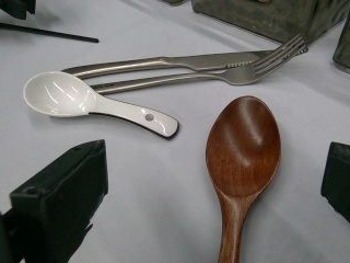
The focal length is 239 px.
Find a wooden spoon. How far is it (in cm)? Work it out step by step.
Position in the image: (243, 148)
Edge pixels: (211, 179), (271, 179)
Apparent size = 271 - 211 = 60 px
Actual size ≈ 3.1 cm
Distance = focal length · actual size / apparent size = 239 · 3.1 / 60 = 12.3 cm
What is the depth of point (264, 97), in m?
0.173
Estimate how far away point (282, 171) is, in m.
0.134
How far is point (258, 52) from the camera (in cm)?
20.5
